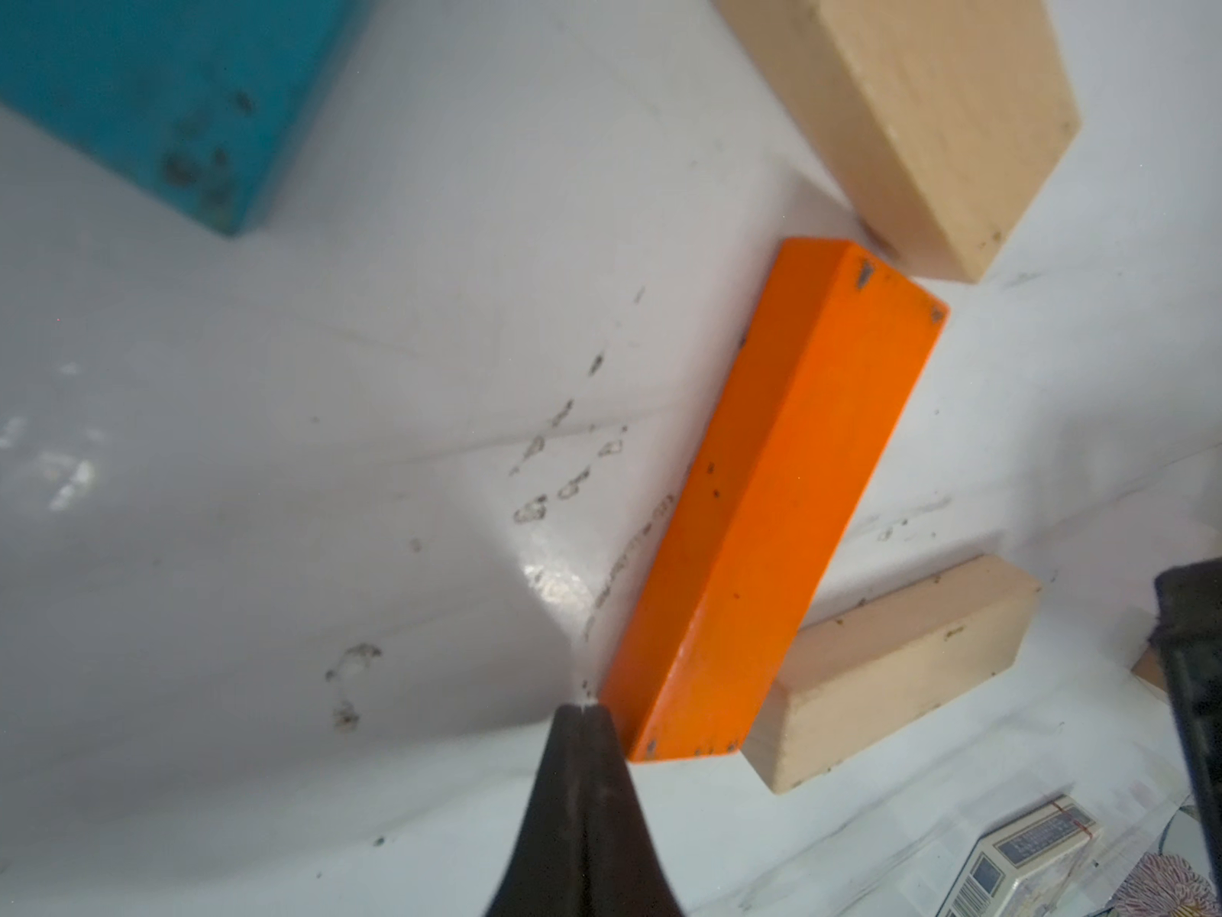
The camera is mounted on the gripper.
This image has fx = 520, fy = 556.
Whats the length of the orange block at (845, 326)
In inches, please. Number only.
3.4
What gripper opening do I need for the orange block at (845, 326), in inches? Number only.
1.2
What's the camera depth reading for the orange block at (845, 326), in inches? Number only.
3.1
